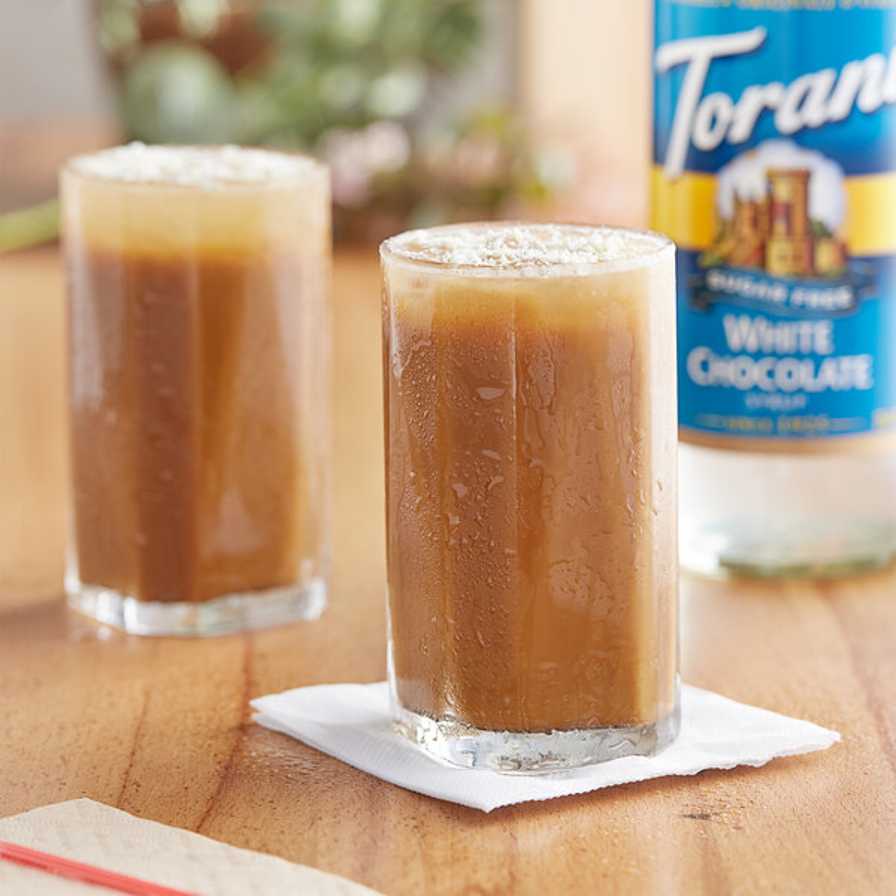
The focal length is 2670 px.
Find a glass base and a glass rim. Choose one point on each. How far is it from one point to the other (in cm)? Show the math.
Glass base: at (533, 745), depth ~ 64.9 cm
Glass rim: at (526, 271), depth ~ 63.1 cm
Offset in the image plane ~ 11.4 cm
Depth offset = 64.9 - 63.1 = 1.8 cm
Distance = sqrt(offset in the image plane**2 + depth offset**2) = sqrt(11.4**2 + 1.8**2) = 11.5 cm
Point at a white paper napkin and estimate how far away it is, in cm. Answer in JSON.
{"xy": [486, 789], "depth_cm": 63.7}
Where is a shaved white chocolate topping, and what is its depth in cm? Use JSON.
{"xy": [527, 247], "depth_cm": 65.4}
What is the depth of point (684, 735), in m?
0.674
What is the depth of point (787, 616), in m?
0.780
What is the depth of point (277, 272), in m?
0.761
